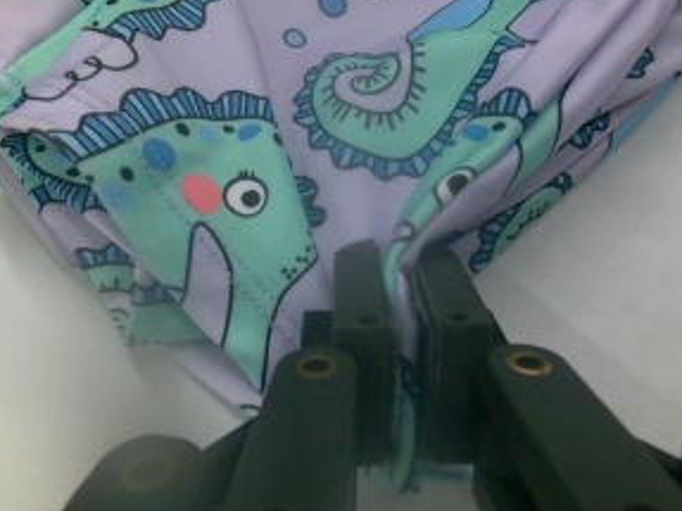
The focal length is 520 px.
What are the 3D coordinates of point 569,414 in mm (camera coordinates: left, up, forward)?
(-27, -19, 61)

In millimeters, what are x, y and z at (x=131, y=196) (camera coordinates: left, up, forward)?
(37, 10, 90)

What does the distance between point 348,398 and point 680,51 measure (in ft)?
0.406

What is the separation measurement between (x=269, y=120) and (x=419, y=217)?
0.115 feet

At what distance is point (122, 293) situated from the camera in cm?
10.1

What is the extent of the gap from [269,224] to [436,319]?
3.6 centimetres

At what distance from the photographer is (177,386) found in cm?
9.5

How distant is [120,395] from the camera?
0.371 feet

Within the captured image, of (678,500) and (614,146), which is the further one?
(614,146)

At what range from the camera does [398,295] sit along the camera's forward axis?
93 millimetres

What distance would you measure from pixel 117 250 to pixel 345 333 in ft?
0.174

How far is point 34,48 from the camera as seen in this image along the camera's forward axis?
99 mm

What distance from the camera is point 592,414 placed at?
0.061 meters

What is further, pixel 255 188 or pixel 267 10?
pixel 267 10

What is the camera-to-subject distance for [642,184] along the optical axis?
0.400ft

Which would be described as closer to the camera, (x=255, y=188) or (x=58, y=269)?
(x=255, y=188)

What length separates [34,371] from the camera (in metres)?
0.117
